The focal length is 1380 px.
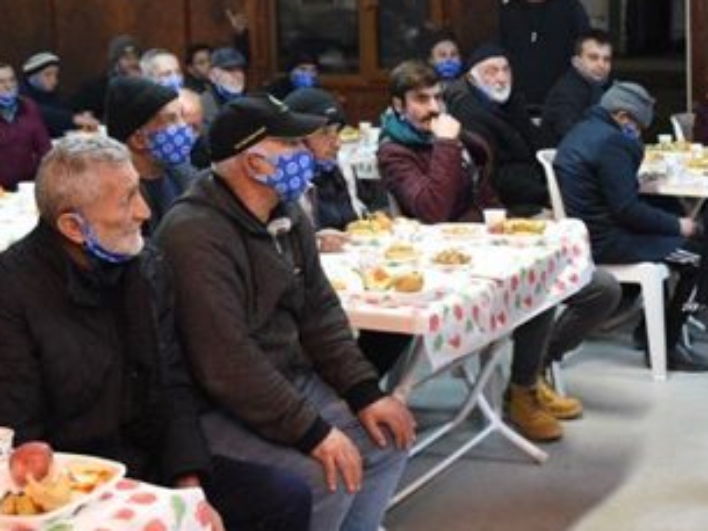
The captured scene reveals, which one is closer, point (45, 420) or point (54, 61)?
point (45, 420)

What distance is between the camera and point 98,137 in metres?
3.03

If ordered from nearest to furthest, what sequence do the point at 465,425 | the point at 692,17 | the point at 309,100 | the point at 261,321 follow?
the point at 261,321 → the point at 309,100 → the point at 465,425 → the point at 692,17

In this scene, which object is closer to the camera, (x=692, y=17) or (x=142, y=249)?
(x=142, y=249)

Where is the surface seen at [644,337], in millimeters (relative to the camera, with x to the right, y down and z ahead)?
(1321, 326, 6312)

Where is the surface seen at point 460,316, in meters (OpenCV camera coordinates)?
(0.30, 0.14, 3.83)

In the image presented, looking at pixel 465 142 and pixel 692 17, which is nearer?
pixel 465 142

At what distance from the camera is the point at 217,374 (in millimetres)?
3244

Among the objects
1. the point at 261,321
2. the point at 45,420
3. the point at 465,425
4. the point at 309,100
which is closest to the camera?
the point at 45,420

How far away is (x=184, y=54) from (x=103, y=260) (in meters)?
7.93

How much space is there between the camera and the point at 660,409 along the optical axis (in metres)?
5.47

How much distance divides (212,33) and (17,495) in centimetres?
855

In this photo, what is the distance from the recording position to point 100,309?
2937mm

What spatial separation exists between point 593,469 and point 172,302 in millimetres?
2111

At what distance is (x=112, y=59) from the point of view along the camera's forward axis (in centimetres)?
992

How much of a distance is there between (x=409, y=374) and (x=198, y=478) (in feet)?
3.00

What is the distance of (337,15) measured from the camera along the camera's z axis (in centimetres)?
1011

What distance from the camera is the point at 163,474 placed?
3.04 m

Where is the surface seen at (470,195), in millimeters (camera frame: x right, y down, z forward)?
(481, -290, 5724)

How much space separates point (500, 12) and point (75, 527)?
24.3 ft

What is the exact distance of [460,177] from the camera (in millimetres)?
5556

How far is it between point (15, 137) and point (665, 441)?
402 centimetres

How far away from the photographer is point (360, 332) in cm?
443
